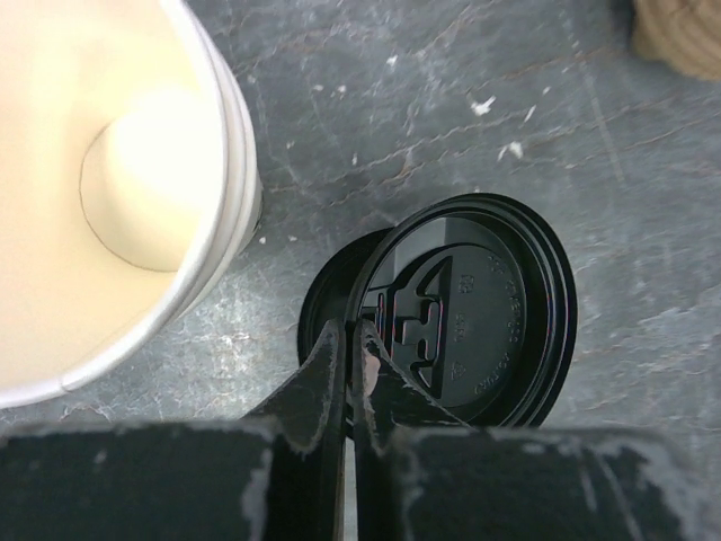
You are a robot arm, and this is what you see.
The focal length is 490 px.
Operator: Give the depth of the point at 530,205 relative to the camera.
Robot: 23.0 centimeters.
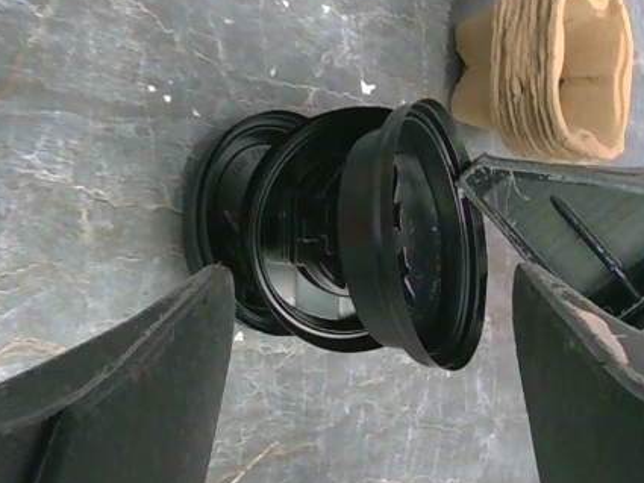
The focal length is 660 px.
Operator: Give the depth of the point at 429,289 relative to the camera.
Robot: 23.9 centimeters.
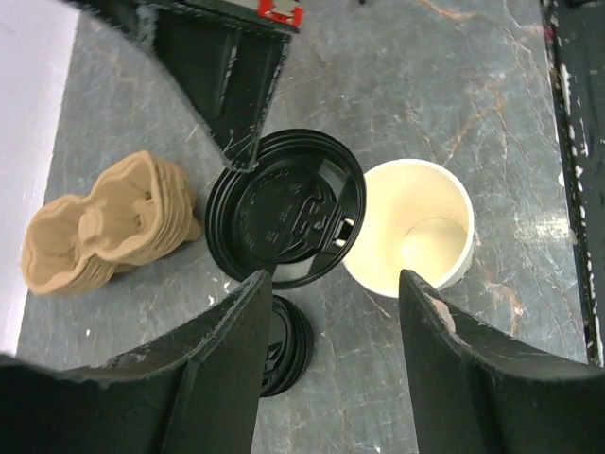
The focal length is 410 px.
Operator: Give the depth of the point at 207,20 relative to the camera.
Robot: 18.4 centimeters.
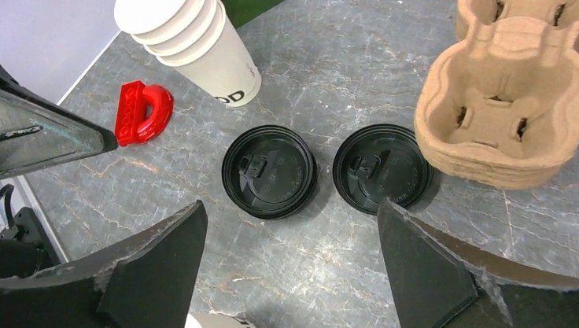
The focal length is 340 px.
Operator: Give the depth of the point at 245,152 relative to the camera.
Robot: 36.0 centimeters.
